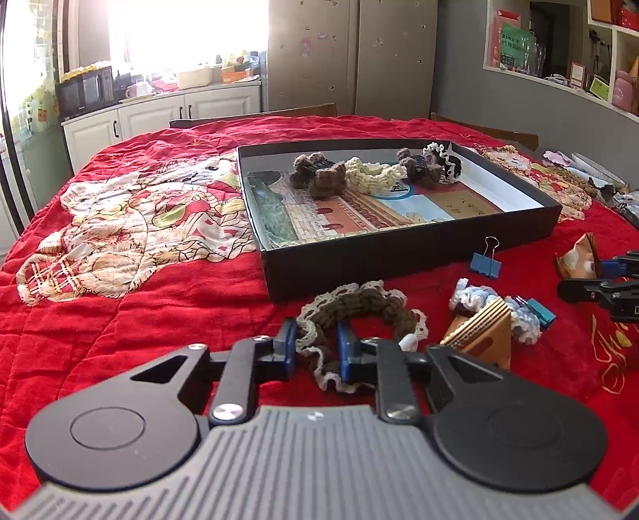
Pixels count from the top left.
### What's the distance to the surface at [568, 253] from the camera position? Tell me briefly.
I'd say 20.1 cm.

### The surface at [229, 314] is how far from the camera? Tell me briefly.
Roughly 17.8 cm from the viewpoint.

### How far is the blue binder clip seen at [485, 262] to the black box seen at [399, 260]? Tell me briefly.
8.3 cm

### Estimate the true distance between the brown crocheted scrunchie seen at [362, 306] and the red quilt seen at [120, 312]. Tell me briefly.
That's roughly 16.2 cm.

